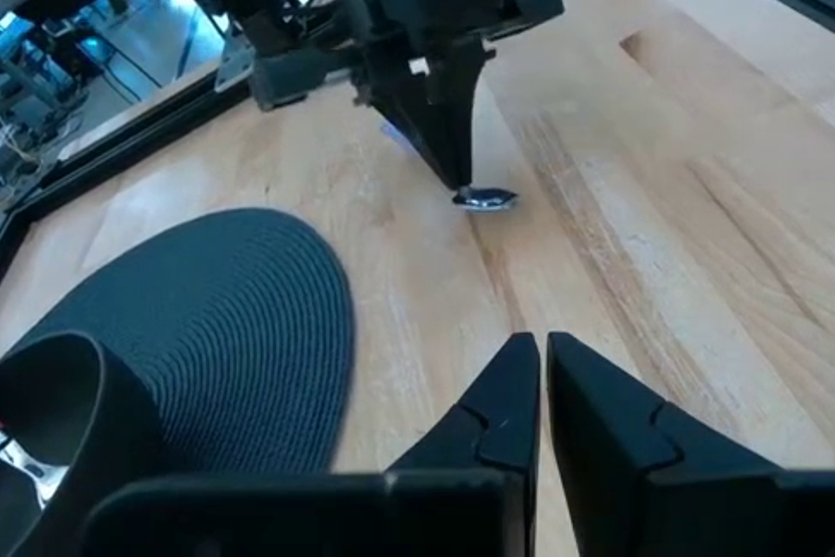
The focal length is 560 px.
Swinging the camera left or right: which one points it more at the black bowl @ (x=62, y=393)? left
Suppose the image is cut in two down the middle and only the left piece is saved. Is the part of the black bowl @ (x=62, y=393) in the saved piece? yes
